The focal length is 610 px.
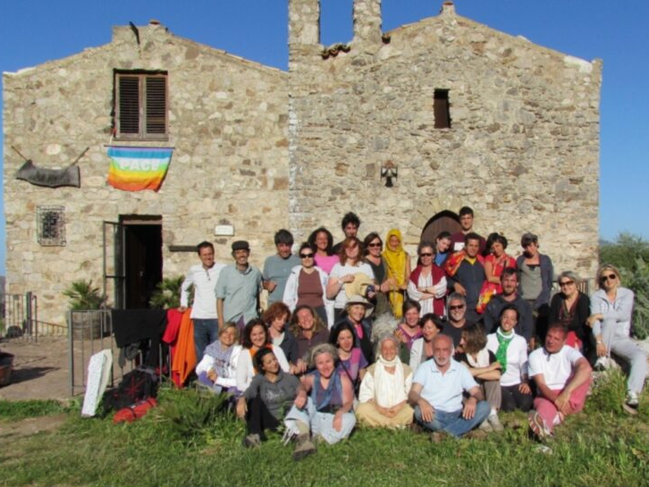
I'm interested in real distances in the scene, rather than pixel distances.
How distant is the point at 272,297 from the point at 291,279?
0.49m

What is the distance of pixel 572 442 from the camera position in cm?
473

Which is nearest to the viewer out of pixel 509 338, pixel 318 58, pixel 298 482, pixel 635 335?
pixel 298 482

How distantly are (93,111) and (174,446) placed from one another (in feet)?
24.5

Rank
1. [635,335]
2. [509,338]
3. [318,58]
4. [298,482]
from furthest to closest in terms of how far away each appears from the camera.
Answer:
1. [318,58]
2. [635,335]
3. [509,338]
4. [298,482]

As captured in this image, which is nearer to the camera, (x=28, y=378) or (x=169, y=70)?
(x=28, y=378)

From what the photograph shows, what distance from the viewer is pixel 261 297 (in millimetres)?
10790

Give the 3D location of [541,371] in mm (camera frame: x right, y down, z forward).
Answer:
(1975, 1164, 5511)

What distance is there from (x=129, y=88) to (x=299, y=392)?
7.77 metres

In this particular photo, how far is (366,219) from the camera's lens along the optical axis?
33.9ft

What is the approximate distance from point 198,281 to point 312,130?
14.7 feet

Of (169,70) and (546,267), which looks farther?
(169,70)

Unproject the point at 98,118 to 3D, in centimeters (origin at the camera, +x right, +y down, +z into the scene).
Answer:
(-397, -220, 1072)

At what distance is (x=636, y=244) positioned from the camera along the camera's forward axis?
41.8ft

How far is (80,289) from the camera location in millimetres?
10340

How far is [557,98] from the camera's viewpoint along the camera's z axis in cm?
1042

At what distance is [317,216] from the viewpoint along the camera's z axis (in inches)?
408

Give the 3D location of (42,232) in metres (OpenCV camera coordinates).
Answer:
(-4.92, -0.19, 10.65)

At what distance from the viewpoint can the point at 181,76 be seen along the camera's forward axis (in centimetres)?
1069

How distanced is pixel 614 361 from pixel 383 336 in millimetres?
2439

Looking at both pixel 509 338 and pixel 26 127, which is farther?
pixel 26 127

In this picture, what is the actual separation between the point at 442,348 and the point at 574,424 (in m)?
1.37

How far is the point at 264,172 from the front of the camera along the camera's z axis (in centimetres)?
1069
